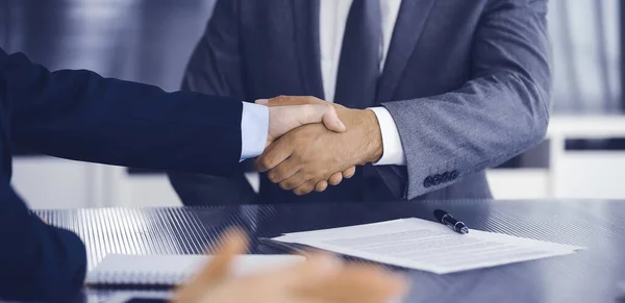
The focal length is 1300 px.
i need the depth for the white paper document located at (427, 245)
(in feet) A rough figure will do.
4

Could you work out the distance between the spiral notebook located at (171, 269) and the white paper document located at (427, 245)? (in feet) A rough figure will do.
1

Is it the white paper document located at (427, 245) or the spiral notebook located at (171, 269) that's larger?
white paper document

